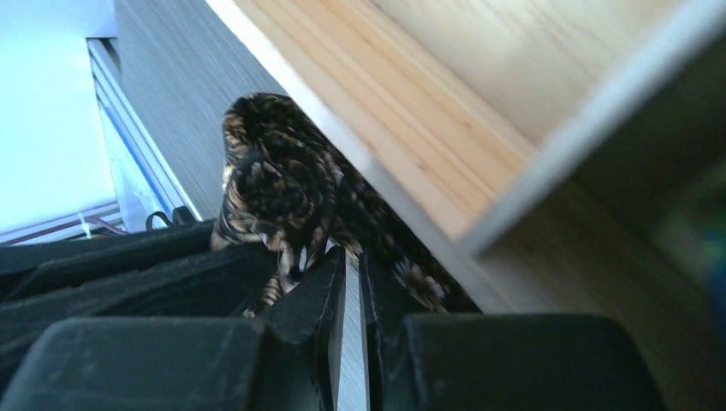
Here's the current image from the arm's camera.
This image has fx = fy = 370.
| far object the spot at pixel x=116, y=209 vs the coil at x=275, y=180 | spot at pixel x=116, y=209 |
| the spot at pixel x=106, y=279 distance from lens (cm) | 9.9 |
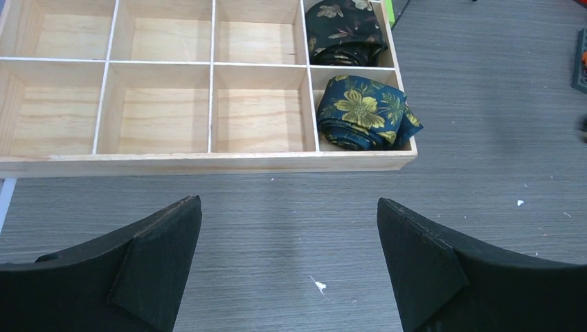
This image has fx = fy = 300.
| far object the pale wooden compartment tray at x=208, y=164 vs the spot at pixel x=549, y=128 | spot at pixel x=549, y=128 |
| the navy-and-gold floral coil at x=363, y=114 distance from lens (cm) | 30.8 |
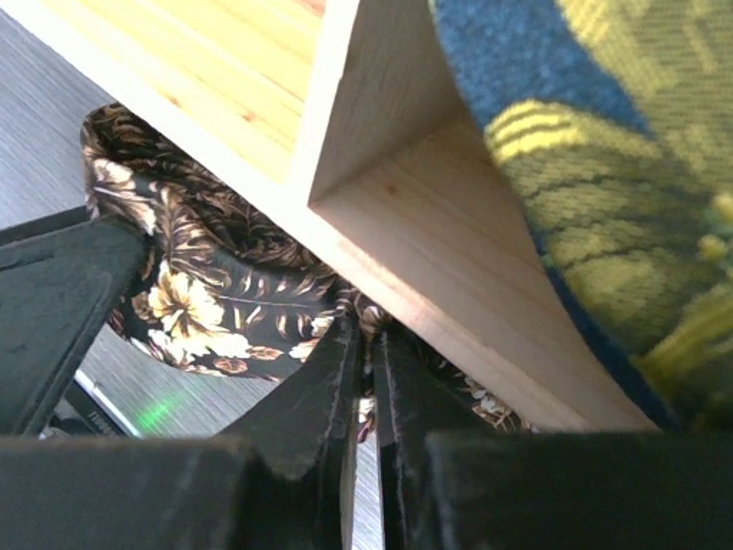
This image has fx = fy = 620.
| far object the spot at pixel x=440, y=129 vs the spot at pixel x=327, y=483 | spot at pixel x=440, y=129 |
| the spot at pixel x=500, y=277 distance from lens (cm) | 7.7 |
